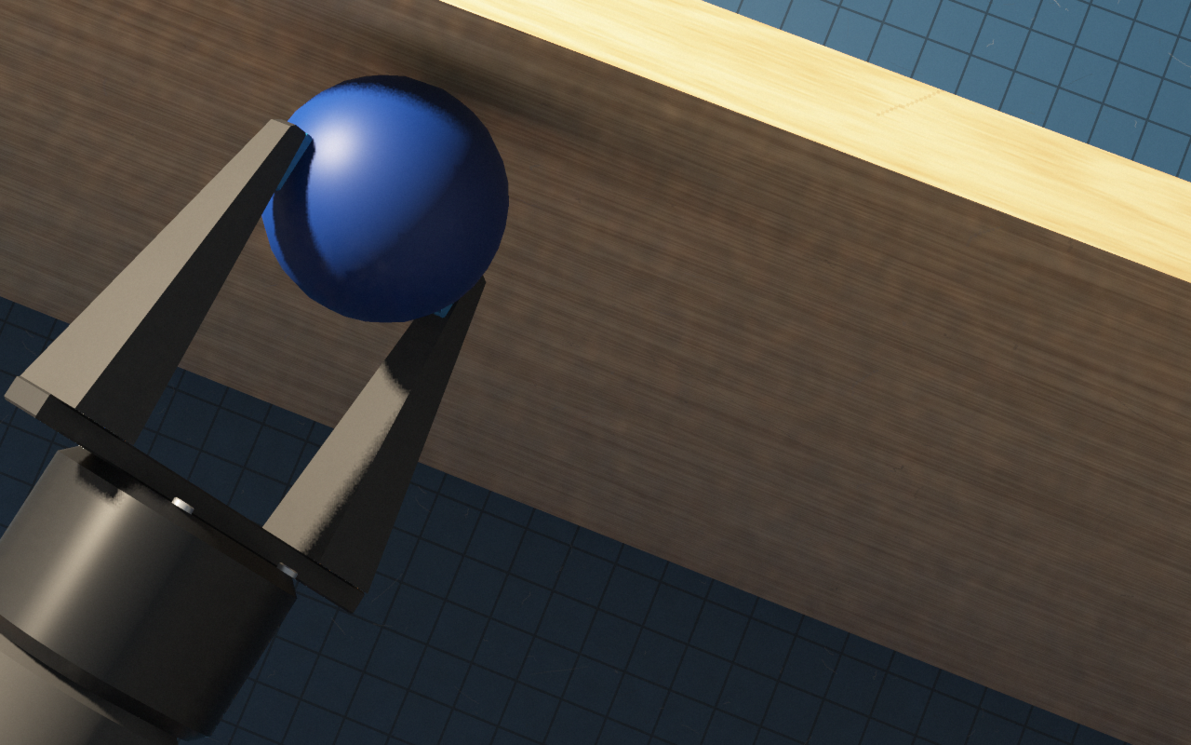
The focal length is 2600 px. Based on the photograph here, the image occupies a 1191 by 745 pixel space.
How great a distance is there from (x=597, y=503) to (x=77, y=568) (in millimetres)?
703

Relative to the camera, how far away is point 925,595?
1.112 m

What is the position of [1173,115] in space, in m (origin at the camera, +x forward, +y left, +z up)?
(1.397, -0.311, 0.138)

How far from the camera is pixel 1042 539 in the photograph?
2.874 feet

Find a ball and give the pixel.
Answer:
(389,200)

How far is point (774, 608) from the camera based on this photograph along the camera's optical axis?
135.3 cm

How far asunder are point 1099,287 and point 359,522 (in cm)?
17.7

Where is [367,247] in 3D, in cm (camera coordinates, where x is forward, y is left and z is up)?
(57.0, 5.0, 2.7)

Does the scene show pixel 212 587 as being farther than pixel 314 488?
No

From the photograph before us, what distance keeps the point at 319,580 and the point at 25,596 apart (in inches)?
2.98

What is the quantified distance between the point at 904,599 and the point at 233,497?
40.0 centimetres

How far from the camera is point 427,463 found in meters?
1.364

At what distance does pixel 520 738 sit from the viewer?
134.4 centimetres

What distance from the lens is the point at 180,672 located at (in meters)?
0.562

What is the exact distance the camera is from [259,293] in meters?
1.033

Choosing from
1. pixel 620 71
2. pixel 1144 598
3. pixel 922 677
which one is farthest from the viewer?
pixel 922 677

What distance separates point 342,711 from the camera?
1.350m
